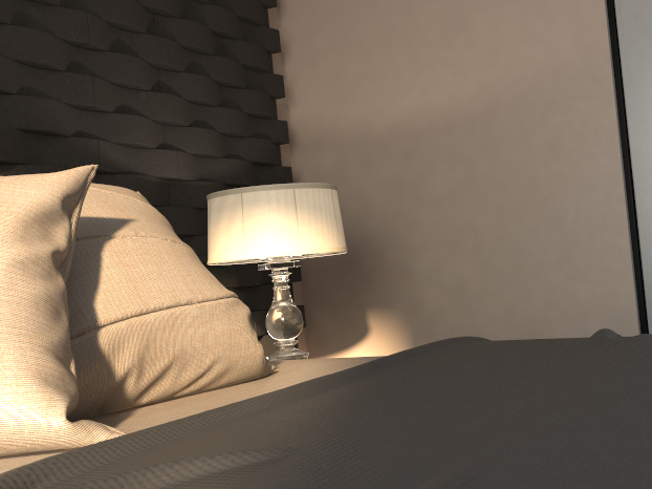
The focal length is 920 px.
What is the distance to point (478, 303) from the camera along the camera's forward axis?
12.4ft

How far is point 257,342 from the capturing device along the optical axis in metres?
1.65

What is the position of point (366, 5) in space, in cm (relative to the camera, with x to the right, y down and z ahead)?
(18, -104, 403)

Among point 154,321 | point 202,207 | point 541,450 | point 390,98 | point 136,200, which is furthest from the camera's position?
point 390,98

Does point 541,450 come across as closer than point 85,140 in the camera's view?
Yes

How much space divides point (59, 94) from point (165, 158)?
488 millimetres

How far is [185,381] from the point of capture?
1.52 metres

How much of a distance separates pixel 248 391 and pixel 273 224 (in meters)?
1.40

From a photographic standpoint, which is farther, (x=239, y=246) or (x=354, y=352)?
(x=354, y=352)

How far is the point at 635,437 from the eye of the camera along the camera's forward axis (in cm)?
80

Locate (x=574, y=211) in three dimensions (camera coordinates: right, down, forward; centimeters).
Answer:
(99, -13, 359)

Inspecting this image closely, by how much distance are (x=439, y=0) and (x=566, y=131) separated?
0.80 m

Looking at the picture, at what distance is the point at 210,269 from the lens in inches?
137

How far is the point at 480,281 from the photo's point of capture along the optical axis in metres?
3.78

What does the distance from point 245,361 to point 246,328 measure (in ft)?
0.18

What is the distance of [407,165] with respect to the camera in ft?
12.9

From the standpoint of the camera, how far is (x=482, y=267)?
378cm

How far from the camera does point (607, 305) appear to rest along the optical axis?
3.53 metres

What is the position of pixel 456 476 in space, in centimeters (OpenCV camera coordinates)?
(10, 18, 70)

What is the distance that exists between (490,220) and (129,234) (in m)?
2.43

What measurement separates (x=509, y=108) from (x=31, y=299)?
2.84 metres

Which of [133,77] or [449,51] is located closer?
[133,77]

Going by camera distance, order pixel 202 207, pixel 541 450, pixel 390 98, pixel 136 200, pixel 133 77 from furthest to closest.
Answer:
1. pixel 390 98
2. pixel 202 207
3. pixel 133 77
4. pixel 136 200
5. pixel 541 450
